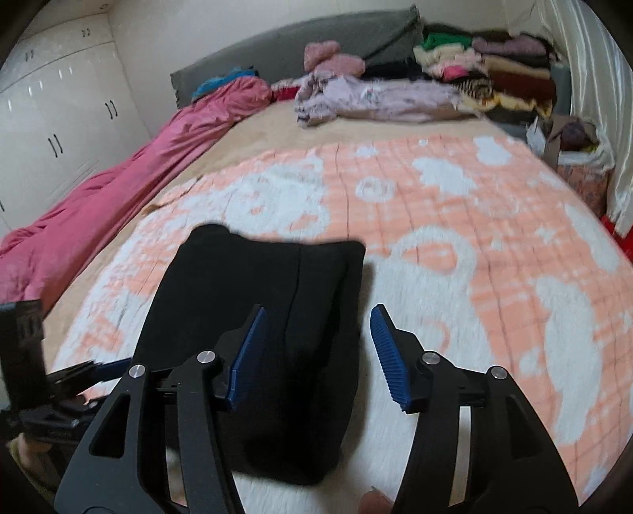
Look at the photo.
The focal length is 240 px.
Along the camera's viewing axis, the surface at 516,327 is 15 centimetres out.
Of the surface at 309,380 and the surface at 334,197, the one nearer the lens is the surface at 309,380.
The estimated depth of the surface at 245,127 from the camera is 102 centimetres.
In this image, the depth of the surface at 179,74 is roughly 154 centimetres.
The real-world distance between the surface at 309,380 and the surface at 203,85 is approximately 219 centimetres.
Relative to the camera, the surface at 186,97 sits at a depth of 166 centimetres.
The surface at 516,327 and the surface at 186,97 are 250 centimetres apart.
